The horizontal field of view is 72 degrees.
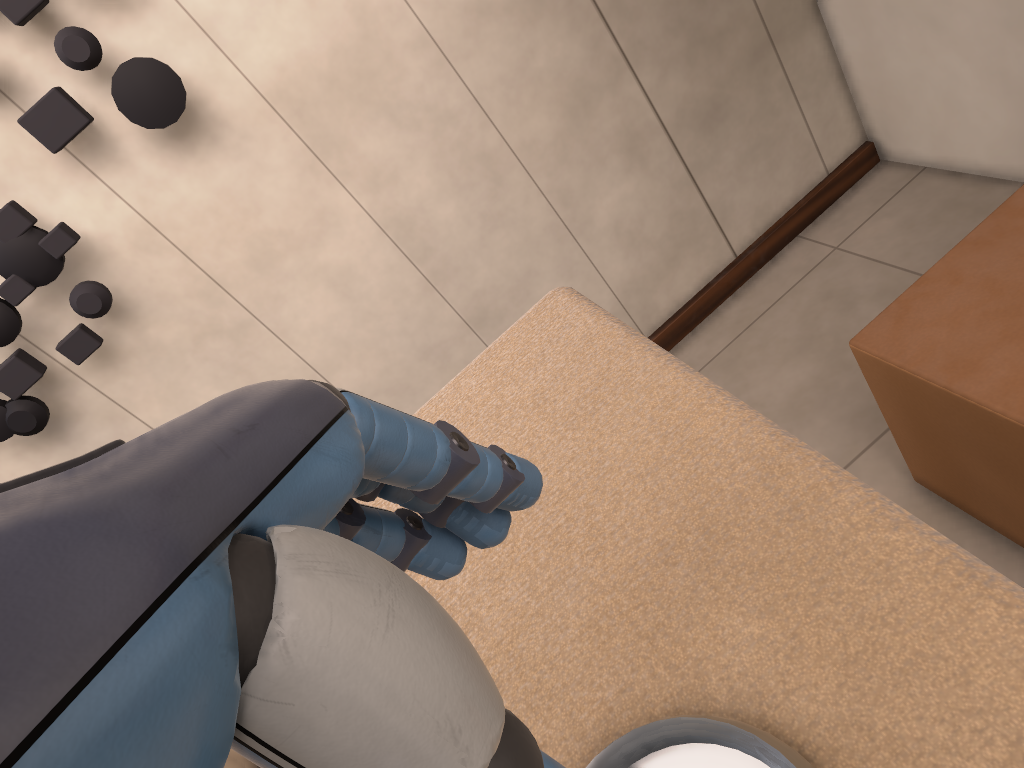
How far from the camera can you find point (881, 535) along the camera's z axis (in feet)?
1.350

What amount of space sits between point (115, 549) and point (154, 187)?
1.355 meters

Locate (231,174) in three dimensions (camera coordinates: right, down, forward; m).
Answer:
(-0.502, -0.375, 1.267)

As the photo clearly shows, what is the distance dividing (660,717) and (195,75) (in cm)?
121.9

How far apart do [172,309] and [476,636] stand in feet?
3.413

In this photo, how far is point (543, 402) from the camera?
693 millimetres

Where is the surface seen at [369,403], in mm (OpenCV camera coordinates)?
(-27, 4, 132)

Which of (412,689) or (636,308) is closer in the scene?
(412,689)

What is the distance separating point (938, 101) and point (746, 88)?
38.3 centimetres

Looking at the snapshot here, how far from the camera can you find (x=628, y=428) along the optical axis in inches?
23.51

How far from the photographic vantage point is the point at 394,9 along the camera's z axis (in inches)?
49.35

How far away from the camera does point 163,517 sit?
0.071m

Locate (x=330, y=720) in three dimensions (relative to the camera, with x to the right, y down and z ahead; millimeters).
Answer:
(-19, 35, 74)

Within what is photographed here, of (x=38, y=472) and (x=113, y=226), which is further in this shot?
(x=113, y=226)

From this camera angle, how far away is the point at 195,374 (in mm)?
1385

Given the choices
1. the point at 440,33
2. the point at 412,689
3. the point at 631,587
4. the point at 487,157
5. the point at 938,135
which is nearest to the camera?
the point at 412,689

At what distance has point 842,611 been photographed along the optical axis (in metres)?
0.397

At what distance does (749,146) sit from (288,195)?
1.024 metres

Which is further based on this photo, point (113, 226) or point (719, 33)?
point (719, 33)

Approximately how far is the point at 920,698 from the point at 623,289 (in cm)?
136.0

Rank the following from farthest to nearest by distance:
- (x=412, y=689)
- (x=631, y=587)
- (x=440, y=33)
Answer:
(x=440, y=33)
(x=631, y=587)
(x=412, y=689)

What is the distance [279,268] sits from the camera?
1.361 meters

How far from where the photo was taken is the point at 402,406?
157.2 cm
